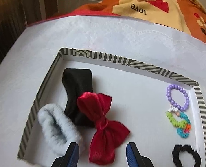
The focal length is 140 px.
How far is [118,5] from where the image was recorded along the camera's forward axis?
35.5cm

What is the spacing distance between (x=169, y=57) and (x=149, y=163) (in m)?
0.310

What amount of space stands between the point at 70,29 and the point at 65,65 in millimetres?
108

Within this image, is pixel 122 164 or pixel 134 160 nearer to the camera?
pixel 134 160

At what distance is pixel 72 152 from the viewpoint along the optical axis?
0.092 meters

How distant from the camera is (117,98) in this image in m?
0.254

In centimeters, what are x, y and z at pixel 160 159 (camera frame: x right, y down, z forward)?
(10.1, 12.8, 19.1)

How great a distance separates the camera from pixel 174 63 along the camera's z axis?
32.0 cm

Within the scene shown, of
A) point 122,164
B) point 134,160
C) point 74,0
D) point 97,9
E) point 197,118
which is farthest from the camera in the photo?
point 74,0

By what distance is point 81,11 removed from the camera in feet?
1.116

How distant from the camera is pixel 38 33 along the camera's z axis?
330mm

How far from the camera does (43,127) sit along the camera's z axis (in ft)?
0.539

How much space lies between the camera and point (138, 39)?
1.084ft

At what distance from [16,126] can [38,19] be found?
22.72 inches

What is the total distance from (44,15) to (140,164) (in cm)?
71.4

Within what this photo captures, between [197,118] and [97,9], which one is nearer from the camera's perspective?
[197,118]

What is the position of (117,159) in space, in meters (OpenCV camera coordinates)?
(0.023, 0.118, 0.185)
